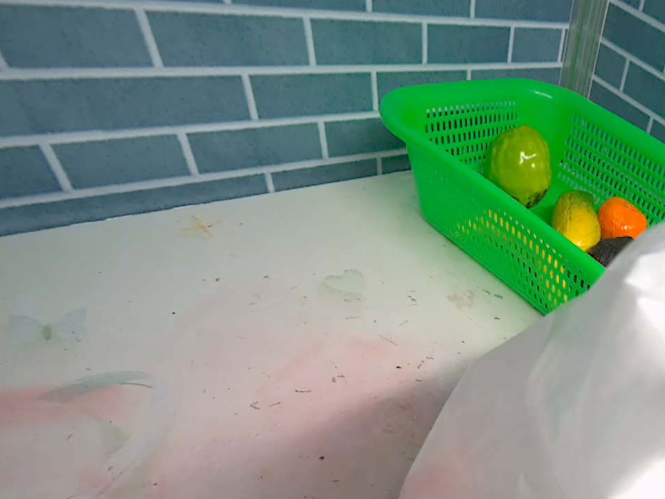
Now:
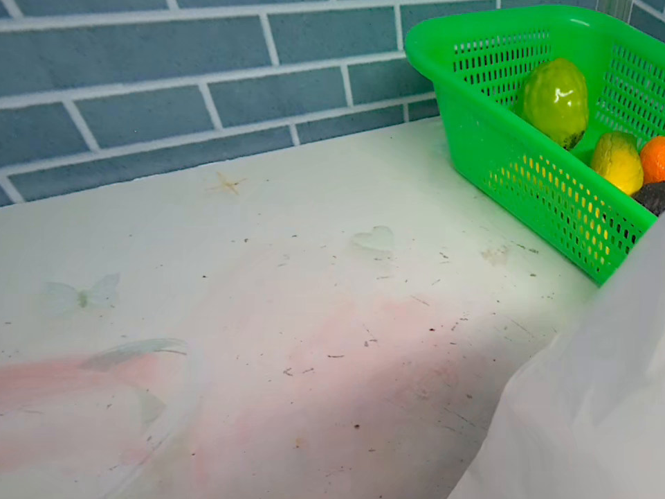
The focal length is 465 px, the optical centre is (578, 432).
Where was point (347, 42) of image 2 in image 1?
[325, 102]
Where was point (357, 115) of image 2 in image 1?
[331, 166]
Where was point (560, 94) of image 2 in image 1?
[524, 157]
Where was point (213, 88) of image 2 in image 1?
[191, 137]
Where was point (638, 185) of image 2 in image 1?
[595, 240]
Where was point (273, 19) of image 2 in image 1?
[255, 79]
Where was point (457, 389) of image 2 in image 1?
[421, 423]
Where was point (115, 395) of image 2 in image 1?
[77, 426]
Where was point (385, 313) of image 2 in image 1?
[352, 351]
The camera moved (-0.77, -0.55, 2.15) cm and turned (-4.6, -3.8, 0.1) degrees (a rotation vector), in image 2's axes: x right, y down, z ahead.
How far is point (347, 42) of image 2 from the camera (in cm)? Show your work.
Match in image 1: (325, 102)
Lens distortion: small, but non-square pixels can throw off triangulation
Depth by eye ≈ 45.3 cm
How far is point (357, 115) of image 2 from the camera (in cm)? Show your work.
Match in image 1: (331, 166)
Lens distortion: small, but non-square pixels can throw off triangulation
Depth by eye ≈ 49.4 cm
